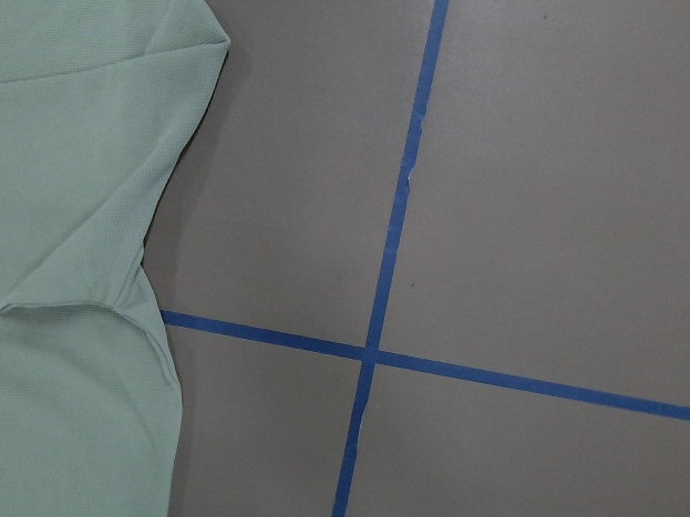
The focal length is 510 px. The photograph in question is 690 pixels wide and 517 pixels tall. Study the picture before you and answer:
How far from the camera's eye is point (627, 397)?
0.376 metres

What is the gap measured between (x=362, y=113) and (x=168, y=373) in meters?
0.235

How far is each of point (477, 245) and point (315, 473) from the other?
207 millimetres

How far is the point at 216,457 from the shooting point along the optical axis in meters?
0.381

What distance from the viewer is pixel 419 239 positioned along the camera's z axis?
1.229 ft

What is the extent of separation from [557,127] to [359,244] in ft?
0.547

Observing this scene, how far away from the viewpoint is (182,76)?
372 millimetres

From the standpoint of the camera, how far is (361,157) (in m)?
0.374

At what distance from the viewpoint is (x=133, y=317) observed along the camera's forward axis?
36.7 cm

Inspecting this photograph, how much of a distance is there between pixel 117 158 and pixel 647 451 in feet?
1.459

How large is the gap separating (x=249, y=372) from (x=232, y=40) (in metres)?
0.244

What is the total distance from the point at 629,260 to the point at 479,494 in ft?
0.672

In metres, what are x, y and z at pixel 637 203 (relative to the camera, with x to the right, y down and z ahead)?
(0.213, -0.040, 0.372)

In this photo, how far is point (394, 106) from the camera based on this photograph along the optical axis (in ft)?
1.221

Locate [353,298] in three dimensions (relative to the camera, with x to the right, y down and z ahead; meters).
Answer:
(0.007, 0.029, 0.377)

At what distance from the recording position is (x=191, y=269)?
37.8 cm

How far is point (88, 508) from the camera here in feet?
1.250

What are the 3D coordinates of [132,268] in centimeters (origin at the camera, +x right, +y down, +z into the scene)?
(-15.2, 0.7, 36.7)
